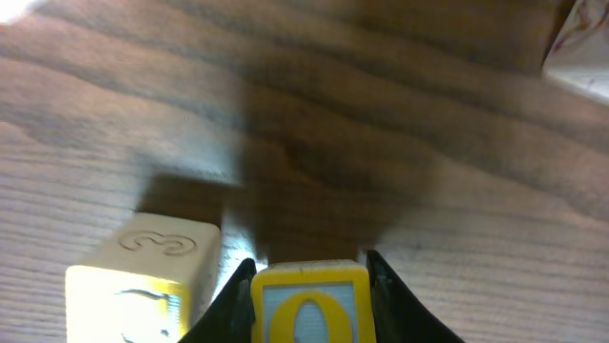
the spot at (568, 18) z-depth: 3.3 in
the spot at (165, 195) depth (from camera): 3.9 in
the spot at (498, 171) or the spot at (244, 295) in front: the spot at (244, 295)
